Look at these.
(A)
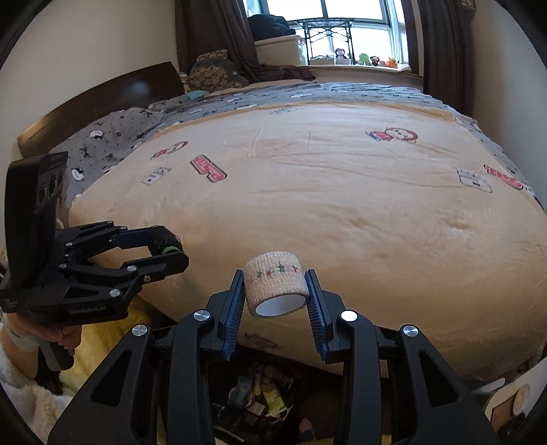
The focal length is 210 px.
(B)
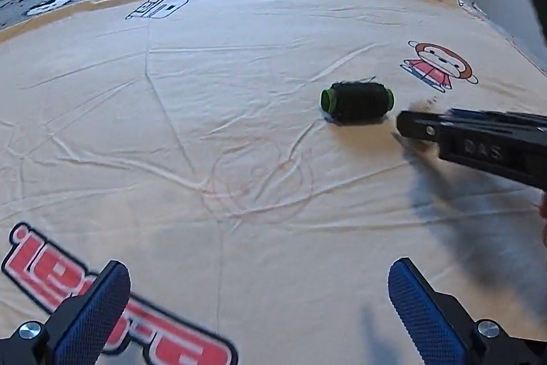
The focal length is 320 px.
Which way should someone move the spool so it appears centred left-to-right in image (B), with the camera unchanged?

left

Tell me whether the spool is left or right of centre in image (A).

left

